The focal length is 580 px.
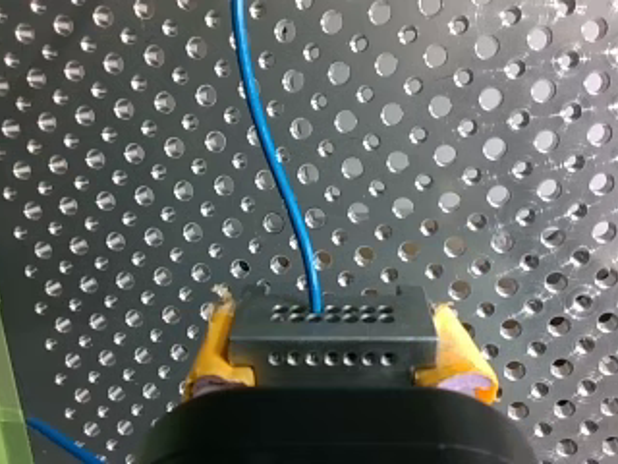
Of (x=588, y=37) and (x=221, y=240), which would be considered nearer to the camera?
(x=588, y=37)

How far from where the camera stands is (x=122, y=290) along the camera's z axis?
0.959ft

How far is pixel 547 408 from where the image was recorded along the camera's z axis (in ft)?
0.860

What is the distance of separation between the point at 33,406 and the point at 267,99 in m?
0.212

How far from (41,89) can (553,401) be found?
0.903ft

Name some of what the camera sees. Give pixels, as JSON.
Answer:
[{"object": "cable", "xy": [273, 159]}, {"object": "grey connector", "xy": [331, 335]}]

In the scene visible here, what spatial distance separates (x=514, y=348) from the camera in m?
0.259

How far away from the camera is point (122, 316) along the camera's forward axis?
296 mm

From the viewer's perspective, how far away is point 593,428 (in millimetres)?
261

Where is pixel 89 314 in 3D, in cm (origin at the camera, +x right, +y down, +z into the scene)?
(-11.2, 4.2, 29.9)

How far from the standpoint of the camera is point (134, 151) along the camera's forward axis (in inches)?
10.89

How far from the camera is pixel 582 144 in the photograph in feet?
0.769

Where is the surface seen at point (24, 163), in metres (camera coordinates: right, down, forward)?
(-0.138, -0.033, 0.289)

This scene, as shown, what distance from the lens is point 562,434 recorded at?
0.264 metres

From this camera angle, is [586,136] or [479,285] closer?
[586,136]

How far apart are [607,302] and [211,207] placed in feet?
0.594

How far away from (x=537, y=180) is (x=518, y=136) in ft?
0.066

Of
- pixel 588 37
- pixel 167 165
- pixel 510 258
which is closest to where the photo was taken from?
pixel 588 37
